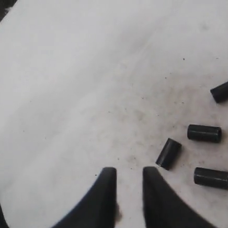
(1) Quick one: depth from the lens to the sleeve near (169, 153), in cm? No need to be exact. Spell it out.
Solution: Thirty centimetres.
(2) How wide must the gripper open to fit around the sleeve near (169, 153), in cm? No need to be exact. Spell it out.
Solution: Two centimetres.
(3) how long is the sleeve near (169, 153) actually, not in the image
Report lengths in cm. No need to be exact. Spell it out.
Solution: Three centimetres.
